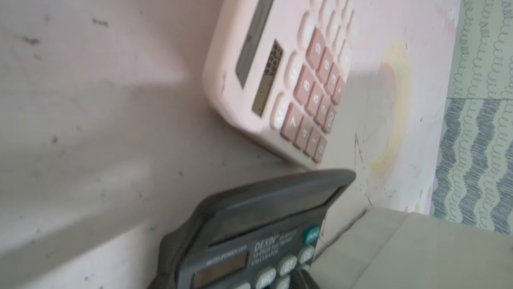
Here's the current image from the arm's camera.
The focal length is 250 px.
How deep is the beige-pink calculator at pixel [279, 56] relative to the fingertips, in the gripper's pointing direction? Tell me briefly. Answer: The gripper's remaining advance to be level with the beige-pink calculator at pixel [279, 56] is 6.1cm.
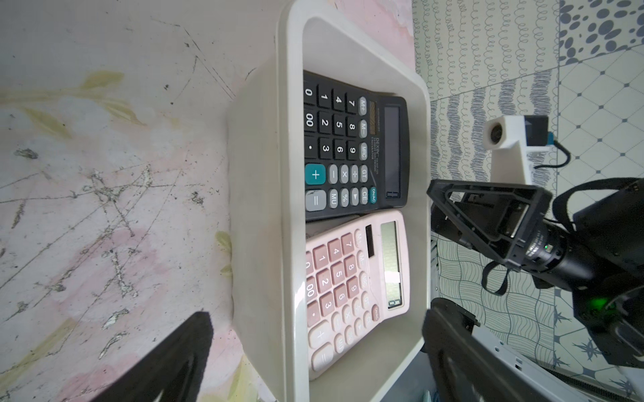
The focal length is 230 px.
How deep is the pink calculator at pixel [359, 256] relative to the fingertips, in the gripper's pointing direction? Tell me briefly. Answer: The gripper's remaining advance to be level with the pink calculator at pixel [359, 256] is 13.7cm.
